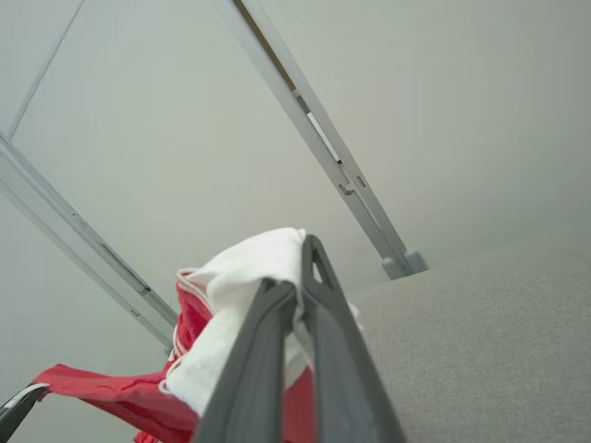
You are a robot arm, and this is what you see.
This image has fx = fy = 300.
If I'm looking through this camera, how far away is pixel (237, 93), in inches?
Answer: Approximately 28.7 inches
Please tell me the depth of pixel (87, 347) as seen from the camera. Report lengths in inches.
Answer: Approximately 40.5 inches
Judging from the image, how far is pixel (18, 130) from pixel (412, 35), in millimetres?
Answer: Approximately 1199 millimetres
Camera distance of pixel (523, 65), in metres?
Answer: Approximately 0.563 metres
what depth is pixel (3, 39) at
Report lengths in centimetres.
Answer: Approximately 72.3 centimetres
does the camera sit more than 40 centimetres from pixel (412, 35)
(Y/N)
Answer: Y
